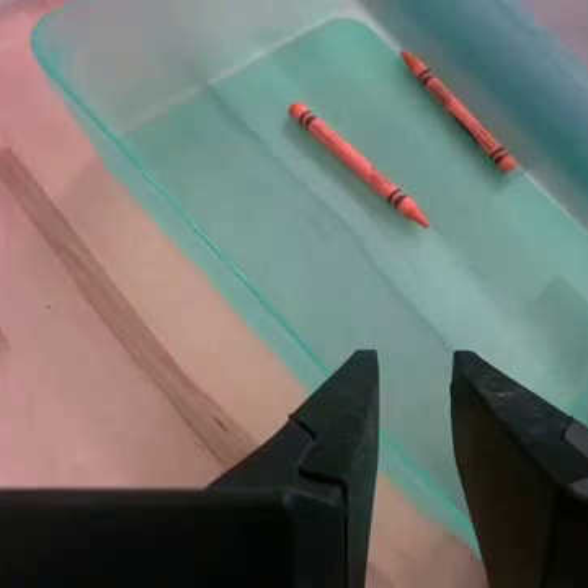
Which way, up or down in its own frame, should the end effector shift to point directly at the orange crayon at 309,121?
Up.

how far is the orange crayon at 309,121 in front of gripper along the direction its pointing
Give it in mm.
182 mm.

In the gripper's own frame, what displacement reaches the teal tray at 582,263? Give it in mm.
Right by 99 mm; down by 30 mm; forward by 172 mm.

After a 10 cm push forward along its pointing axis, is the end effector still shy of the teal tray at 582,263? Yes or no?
Yes.

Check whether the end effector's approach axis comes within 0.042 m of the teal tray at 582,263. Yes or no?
No.

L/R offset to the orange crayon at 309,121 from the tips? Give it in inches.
Left by 1.7 in.

